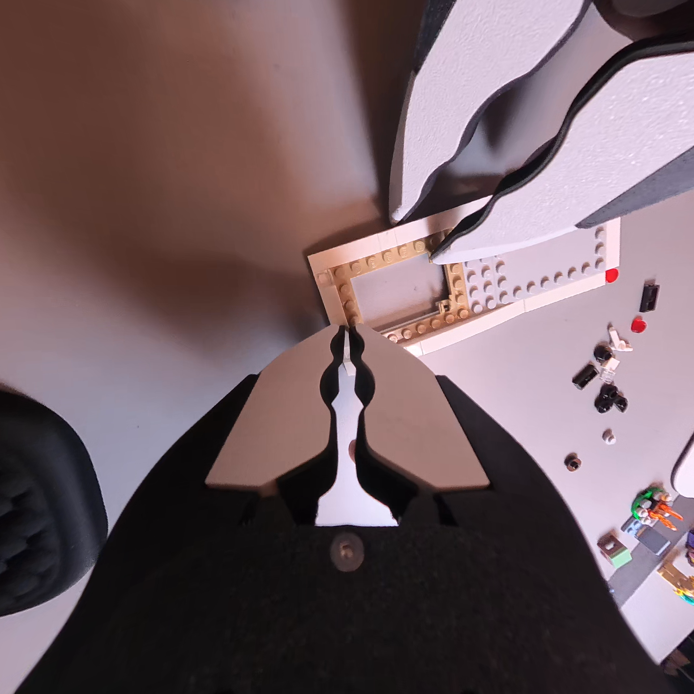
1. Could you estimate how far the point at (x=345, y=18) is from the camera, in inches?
It's about 4 in away.
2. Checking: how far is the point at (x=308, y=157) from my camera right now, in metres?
0.13 m, roughly.
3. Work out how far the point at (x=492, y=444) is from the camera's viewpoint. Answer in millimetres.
Depth: 73 mm.
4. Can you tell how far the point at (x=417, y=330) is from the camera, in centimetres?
That's 15 cm.
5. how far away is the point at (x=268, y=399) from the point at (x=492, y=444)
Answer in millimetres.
Best guess: 62 mm.
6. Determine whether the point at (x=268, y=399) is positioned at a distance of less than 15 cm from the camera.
yep
